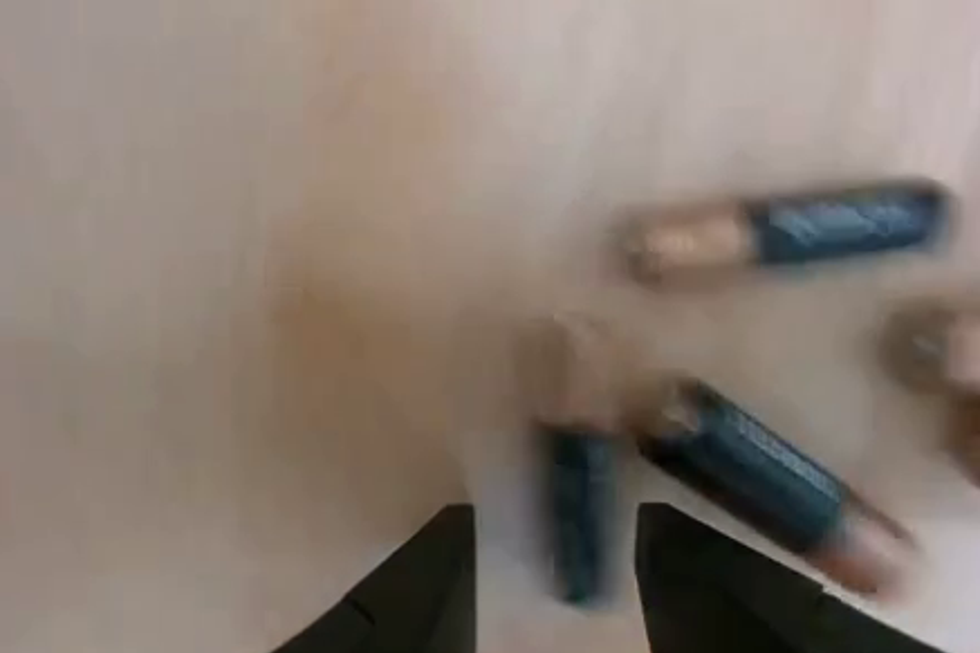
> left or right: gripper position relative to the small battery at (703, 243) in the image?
Left.
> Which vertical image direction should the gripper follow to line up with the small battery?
Up.
